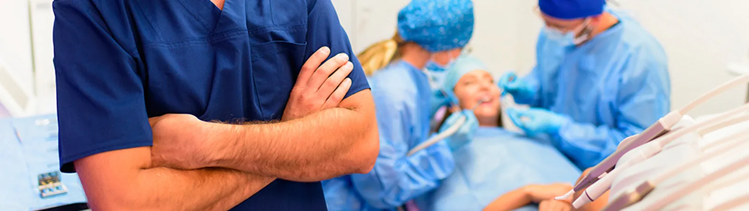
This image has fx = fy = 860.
What's the spatial distance between the spot at pixel <694, 3> and the patient's teal surgical cap at pixel <459, 73> (m)?

0.72 m

farther from camera: the blue surgical gown at pixel <601, 89> than the chest pocket on scrub top at pixel <277, 67>? Answer yes or no.

yes

If I'm looking through this camera, how far away is the patient's teal surgical cap at pixel <459, 73> (m)?

2.58 m

Is the distance from the camera to the spot at pixel <119, 47> greater than the distance to the blue latex glove at pixel <537, 120>? Answer yes or no.

no

does the spot at pixel <244, 21> sit closer to the lens than the spot at pixel <694, 3> does
Answer yes or no.

yes

